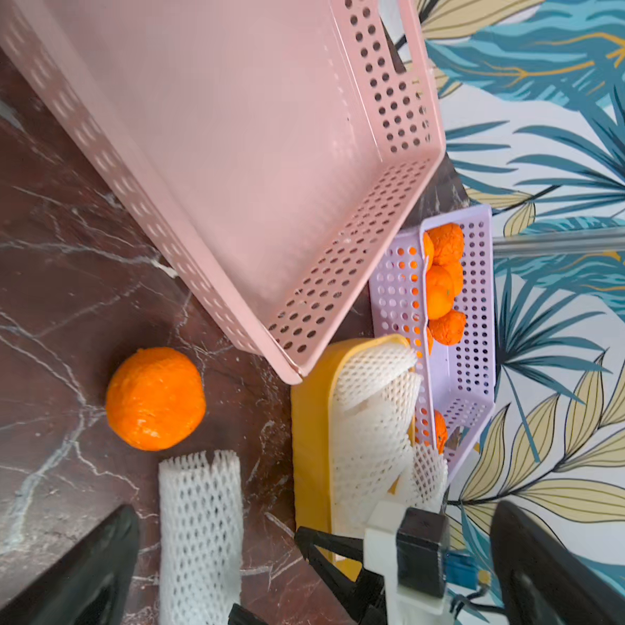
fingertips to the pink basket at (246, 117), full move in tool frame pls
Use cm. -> left: 5.8; up: 9.3; forward: 28.5
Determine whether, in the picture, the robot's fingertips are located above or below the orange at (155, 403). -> below
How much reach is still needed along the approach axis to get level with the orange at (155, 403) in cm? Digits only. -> 11.4
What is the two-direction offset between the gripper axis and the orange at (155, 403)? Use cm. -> left: 10.0; down: 5.9
